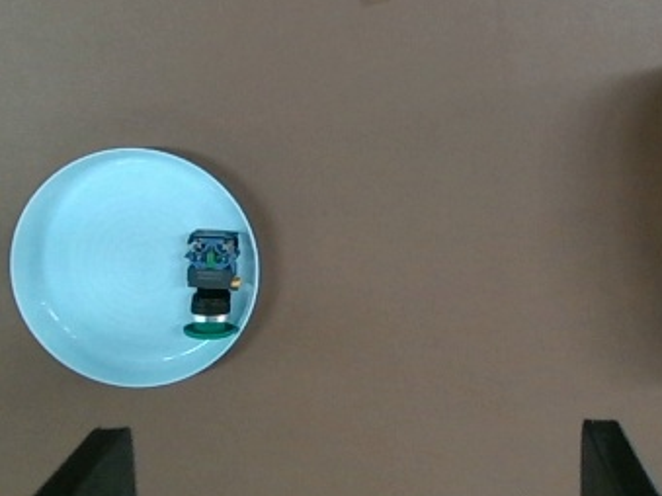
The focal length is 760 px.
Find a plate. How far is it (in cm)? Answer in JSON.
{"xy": [98, 268], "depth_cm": 58.5}
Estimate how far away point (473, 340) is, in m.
0.607
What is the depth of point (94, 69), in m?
0.572
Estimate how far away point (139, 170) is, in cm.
57.7
